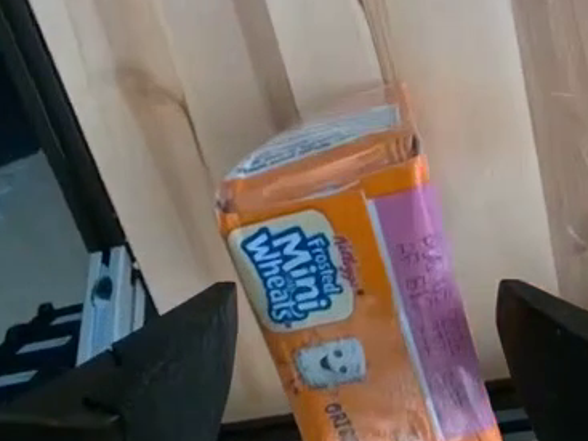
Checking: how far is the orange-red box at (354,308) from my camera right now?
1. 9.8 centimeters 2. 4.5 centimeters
1. 9.8 centimeters

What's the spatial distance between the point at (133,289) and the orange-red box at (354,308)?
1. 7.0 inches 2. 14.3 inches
1. 7.0 inches

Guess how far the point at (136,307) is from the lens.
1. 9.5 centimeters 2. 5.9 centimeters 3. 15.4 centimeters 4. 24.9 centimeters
4. 24.9 centimeters

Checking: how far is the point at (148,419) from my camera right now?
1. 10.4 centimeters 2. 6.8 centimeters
2. 6.8 centimeters

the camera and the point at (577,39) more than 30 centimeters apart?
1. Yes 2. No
2. No

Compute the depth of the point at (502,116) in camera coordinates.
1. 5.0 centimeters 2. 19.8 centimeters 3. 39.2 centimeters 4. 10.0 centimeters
2. 19.8 centimeters

